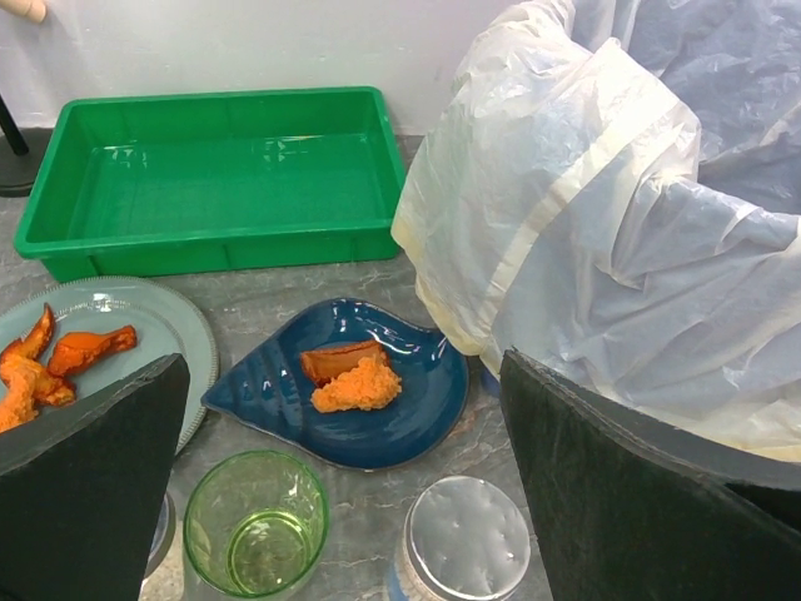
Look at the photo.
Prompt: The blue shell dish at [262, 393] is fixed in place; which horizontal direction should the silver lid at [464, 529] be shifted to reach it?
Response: left

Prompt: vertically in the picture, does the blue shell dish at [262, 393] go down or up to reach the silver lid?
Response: down

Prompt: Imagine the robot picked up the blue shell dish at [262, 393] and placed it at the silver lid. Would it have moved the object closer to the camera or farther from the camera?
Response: closer

